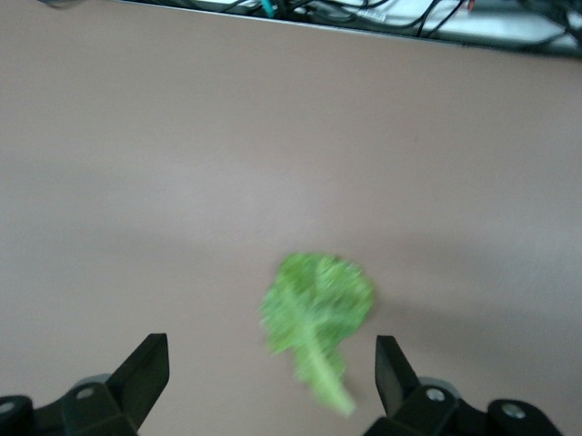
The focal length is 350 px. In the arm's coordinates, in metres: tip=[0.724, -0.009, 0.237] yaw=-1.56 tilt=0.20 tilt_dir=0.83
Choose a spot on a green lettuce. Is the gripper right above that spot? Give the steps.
Green lettuce: pixel (318, 302)
Going straight down, the gripper lands at: (316, 287)
Offset right in the picture ≈ 0.003 m
Offset up in the picture ≈ -0.017 m
Picture right, in the arm's axes = (cos(yaw), sin(yaw)) = (cos(-1.56), sin(-1.56)) = (0.011, -1.000)
Picture up, in the arm's axes = (-sin(yaw), cos(yaw)) = (1.000, 0.011)
Move = offset right × picture right + offset up × picture up = 0.003 × (0.011, -1.000) + (-0.017) × (1.000, 0.011) = (-0.017, -0.003) m
New position = tip + move = (0.724, -0.009) + (-0.017, -0.003) = (0.707, -0.012) m
Length of the move = √((-0.017)² + (-0.003)²) = 0.017 m
Lined up (within 0.02 m)? 0.017 < 0.02, so yes
